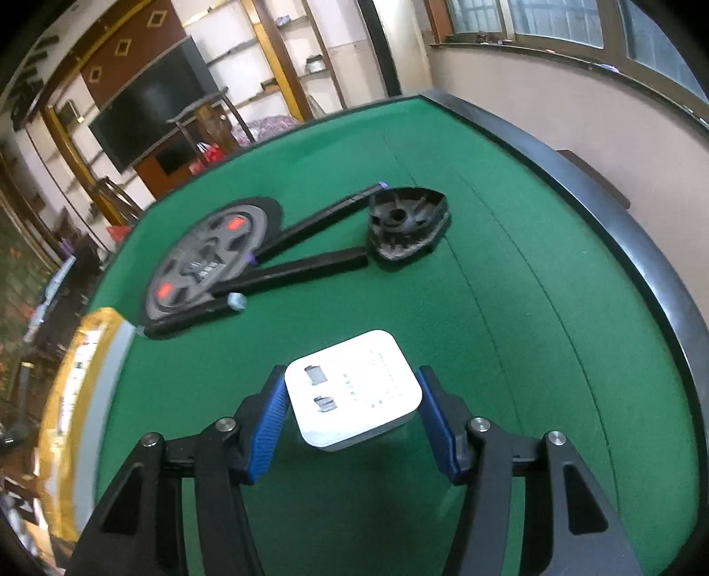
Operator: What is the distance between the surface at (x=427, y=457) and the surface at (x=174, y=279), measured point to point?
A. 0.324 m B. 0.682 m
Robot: A.
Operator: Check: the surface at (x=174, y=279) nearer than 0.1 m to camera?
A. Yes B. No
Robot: B.
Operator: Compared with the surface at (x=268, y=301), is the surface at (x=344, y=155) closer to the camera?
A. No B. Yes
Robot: A.
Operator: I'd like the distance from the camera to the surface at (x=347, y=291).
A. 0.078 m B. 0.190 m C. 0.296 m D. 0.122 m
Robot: B.
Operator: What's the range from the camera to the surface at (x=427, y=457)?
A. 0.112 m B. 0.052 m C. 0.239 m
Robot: A.
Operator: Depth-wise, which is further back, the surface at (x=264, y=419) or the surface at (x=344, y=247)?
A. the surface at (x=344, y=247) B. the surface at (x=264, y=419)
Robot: A.
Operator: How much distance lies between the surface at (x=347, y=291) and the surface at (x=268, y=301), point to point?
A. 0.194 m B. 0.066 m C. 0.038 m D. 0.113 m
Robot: B.
